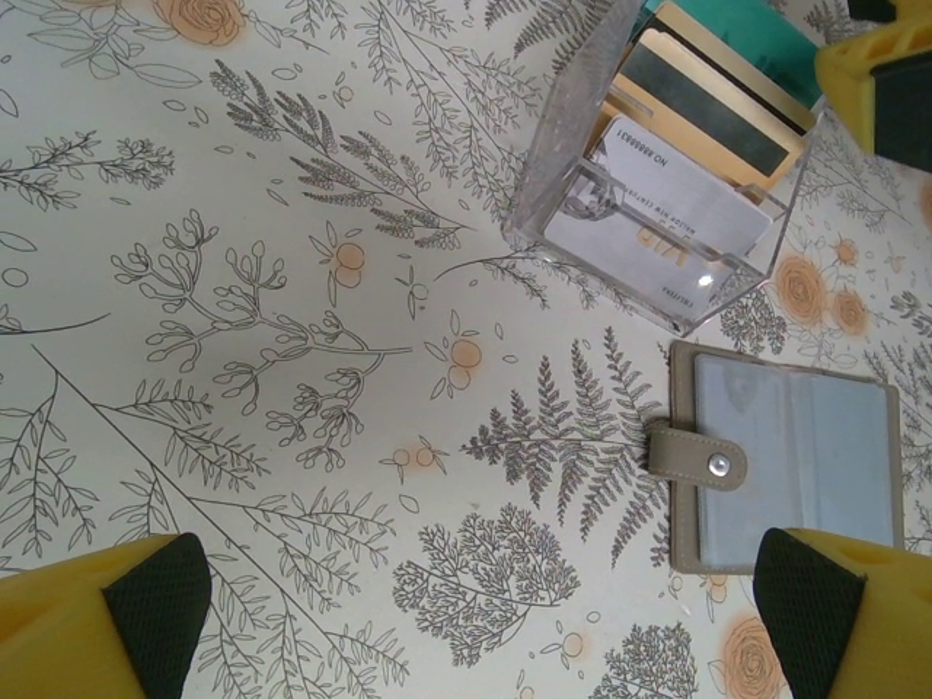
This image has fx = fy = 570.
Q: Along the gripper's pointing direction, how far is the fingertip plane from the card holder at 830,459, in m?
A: 0.165 m.
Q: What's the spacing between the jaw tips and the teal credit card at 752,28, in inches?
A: 9.8 in.
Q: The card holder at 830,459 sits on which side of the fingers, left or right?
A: Right.
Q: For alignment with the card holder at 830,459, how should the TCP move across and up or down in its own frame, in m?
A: Right 0.181 m and down 0.103 m.
